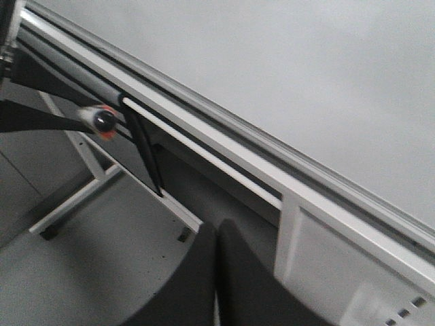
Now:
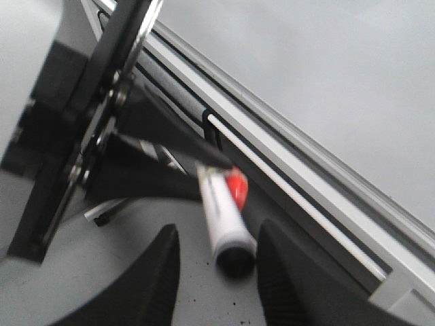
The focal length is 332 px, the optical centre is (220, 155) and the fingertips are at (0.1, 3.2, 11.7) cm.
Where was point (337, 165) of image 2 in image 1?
[232, 118]
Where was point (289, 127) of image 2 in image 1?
[193, 95]
